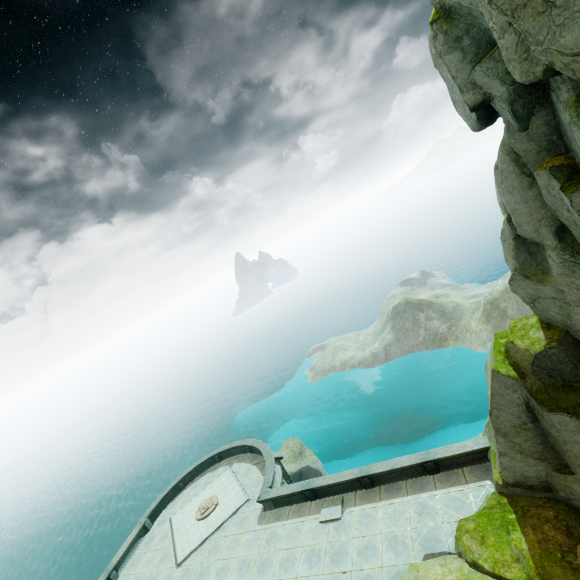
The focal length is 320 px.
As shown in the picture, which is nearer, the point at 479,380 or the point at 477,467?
the point at 477,467

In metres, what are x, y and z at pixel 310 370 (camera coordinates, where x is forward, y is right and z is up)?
(64.60, 3.92, -15.98)

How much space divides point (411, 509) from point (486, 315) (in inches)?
1420

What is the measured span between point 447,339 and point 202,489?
38161mm

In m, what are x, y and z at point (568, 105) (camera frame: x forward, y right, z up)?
(6.79, 5.82, 3.87)

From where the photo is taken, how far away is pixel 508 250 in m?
11.5

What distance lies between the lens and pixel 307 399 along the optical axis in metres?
58.1

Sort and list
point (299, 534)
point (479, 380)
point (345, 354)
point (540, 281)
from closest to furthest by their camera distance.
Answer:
point (540, 281) < point (299, 534) < point (479, 380) < point (345, 354)

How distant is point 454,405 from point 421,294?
92.0 ft

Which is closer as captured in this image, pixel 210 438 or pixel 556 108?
pixel 556 108

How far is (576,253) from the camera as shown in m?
9.08

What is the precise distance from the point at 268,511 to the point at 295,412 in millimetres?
37140

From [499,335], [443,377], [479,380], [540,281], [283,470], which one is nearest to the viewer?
[540,281]

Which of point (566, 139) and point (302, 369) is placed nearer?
point (566, 139)

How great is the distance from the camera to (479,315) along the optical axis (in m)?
45.9

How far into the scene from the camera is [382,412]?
47547 millimetres

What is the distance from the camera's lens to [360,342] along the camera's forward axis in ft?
208

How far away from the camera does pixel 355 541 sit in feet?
53.1

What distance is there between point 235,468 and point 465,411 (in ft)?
93.0

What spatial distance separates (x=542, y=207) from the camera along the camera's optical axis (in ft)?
30.2

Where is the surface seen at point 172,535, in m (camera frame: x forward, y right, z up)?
(23.64, -8.60, -17.93)

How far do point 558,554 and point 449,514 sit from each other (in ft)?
14.5

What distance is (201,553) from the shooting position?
20.6 metres
